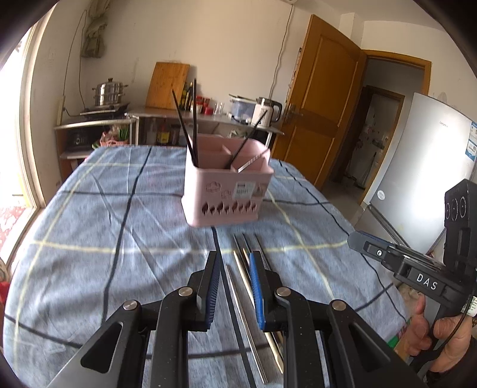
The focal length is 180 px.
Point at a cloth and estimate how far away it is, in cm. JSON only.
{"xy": [113, 239], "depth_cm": 24.5}
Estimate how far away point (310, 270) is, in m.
0.29
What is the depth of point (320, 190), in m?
2.05
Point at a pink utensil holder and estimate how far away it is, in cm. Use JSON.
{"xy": [219, 195], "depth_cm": 30.7}
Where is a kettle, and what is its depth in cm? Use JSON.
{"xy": [264, 105], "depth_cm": 119.6}
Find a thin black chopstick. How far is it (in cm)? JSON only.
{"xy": [193, 155], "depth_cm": 27.2}
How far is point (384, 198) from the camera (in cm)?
77.5
